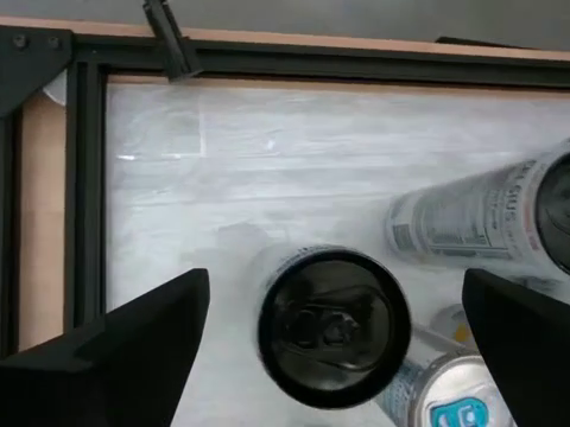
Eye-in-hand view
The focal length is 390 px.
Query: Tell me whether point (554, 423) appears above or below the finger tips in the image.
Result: Below.
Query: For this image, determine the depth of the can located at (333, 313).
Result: 13.1 cm.
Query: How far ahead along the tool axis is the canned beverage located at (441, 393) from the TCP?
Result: 2.7 cm.
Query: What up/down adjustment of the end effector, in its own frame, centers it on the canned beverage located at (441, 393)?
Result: Down: 6.6 cm.
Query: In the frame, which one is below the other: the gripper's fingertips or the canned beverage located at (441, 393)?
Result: The canned beverage located at (441, 393).
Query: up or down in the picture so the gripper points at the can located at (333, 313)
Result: Down.
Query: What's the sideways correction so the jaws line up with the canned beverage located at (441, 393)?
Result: Right: 4.9 cm.
